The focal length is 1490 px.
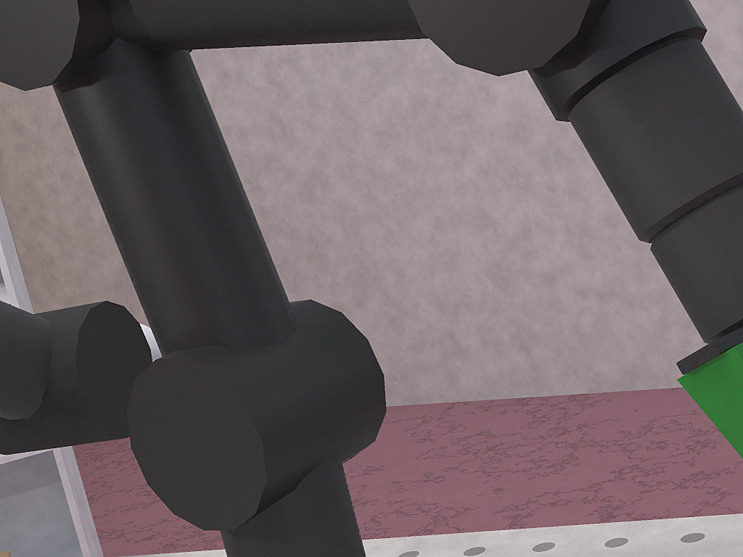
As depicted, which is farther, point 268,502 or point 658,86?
point 268,502

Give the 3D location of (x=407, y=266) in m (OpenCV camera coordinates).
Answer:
(0.104, -0.035, 4.286)

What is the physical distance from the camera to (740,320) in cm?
62.4

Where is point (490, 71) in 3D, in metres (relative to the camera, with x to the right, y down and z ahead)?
(0.053, -0.092, 0.658)

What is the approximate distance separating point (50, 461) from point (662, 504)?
4.540ft

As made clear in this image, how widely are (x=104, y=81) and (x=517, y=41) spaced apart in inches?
10.03

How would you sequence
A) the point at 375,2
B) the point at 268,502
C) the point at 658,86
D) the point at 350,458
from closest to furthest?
1. the point at 658,86
2. the point at 375,2
3. the point at 268,502
4. the point at 350,458

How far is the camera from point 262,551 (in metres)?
0.816

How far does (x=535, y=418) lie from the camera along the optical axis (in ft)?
12.943

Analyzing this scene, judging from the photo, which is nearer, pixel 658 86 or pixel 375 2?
pixel 658 86

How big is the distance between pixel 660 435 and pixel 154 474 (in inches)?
112.12

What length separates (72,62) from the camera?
2.557 ft

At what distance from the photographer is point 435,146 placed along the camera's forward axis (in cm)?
412.4

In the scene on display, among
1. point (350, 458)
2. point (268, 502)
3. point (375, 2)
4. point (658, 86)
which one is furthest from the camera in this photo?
point (350, 458)

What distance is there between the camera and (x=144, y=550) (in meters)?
3.639

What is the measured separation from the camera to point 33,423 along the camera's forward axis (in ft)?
3.718

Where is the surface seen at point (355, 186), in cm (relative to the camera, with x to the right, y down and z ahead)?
(-4.7, -26.9, 431.3)

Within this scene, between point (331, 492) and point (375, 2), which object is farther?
point (331, 492)

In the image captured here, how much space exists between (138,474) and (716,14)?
83.06 inches

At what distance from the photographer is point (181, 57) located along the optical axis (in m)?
0.816

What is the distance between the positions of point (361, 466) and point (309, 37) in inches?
126.63

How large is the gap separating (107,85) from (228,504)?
23.4cm

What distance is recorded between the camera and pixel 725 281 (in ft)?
2.050
